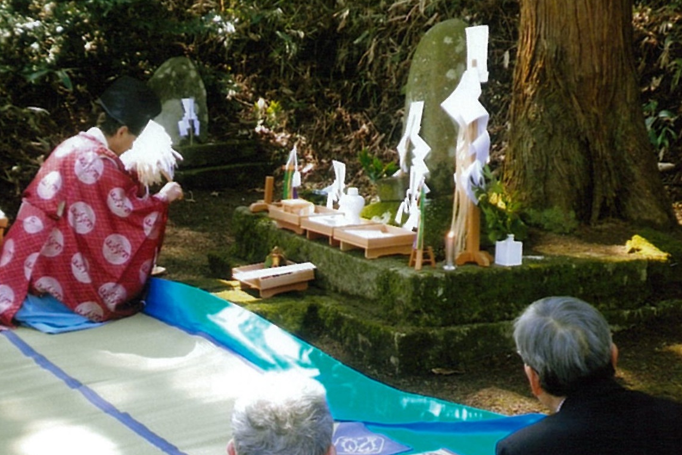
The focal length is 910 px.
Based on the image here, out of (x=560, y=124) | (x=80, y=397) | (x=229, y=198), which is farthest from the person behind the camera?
(x=229, y=198)

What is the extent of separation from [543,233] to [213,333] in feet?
6.84

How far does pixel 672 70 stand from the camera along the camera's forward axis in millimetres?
7853

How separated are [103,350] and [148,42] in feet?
18.1

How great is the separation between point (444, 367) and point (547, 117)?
6.27ft

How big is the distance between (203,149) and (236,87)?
4.49 feet

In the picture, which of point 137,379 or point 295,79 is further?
point 295,79

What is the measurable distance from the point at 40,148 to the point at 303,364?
485 cm

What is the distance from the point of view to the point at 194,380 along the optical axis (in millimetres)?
4225

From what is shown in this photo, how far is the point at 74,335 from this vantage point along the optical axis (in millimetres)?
4852

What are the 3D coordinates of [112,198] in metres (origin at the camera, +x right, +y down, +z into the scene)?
(-1.31, -0.16, 5.23)

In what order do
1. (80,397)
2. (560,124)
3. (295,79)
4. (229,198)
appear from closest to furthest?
(80,397), (560,124), (229,198), (295,79)

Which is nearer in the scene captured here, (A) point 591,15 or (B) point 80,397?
(B) point 80,397

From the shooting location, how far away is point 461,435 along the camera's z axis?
3585 mm

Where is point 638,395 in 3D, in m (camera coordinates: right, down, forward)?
(0.62, 0.35, 1.92)

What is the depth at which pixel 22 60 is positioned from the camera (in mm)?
8166

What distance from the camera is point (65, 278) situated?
202 inches

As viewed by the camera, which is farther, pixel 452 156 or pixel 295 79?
pixel 295 79

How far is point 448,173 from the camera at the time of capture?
578 centimetres

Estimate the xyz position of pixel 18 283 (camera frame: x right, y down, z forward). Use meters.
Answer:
(-1.79, 0.31, 5.06)

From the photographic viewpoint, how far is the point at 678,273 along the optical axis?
522cm

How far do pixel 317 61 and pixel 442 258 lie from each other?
222 inches

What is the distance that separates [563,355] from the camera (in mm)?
1953
